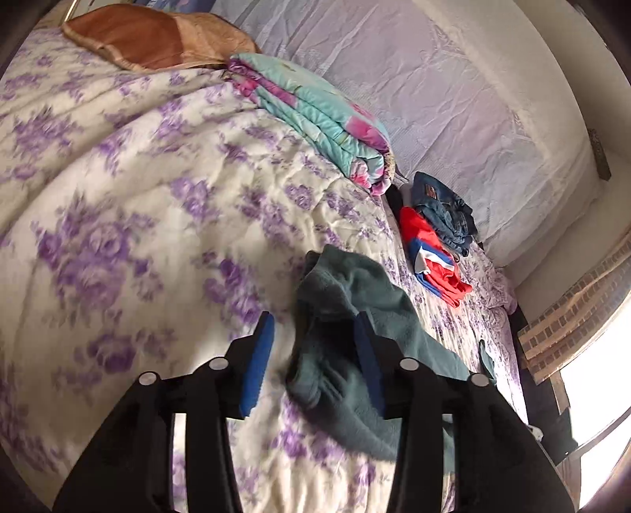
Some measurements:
| camera range to pixel [285, 74] | 0.387 m. |
| the bedspread @ [157, 205] distance from viewpoint | 0.125 m. |
| farther of pixel [349, 427] and pixel [407, 171] | Pixel [407, 171]. |
| pixel [423, 402] depth (from camera) | 0.056 m. |
